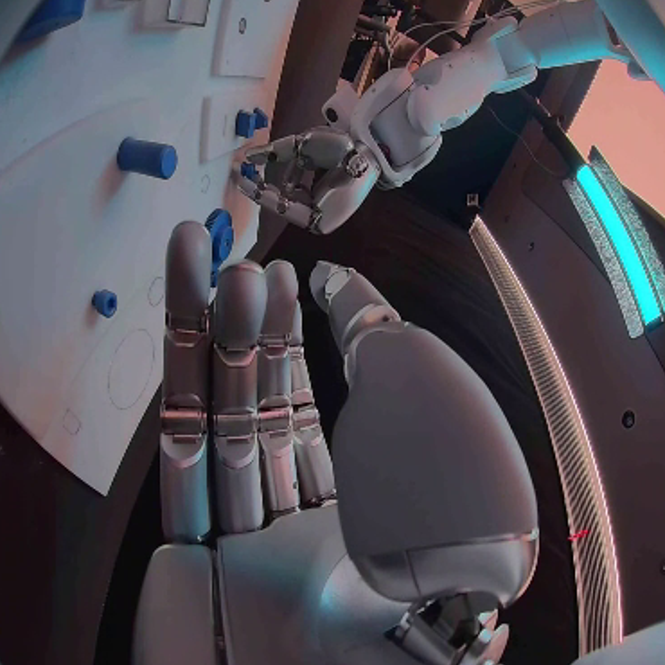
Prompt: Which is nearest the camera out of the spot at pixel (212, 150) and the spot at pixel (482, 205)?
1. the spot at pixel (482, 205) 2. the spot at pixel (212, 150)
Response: 2

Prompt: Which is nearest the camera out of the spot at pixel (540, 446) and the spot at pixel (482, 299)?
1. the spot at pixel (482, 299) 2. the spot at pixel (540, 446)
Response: 2

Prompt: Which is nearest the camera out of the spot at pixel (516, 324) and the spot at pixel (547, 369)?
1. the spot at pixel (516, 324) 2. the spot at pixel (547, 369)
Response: 2

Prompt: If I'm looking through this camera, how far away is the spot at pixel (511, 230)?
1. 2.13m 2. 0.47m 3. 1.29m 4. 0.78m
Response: 1

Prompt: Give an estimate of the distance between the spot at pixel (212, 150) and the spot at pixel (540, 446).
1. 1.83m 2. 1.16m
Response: 1

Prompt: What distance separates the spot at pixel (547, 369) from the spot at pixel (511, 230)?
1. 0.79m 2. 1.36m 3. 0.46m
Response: 2

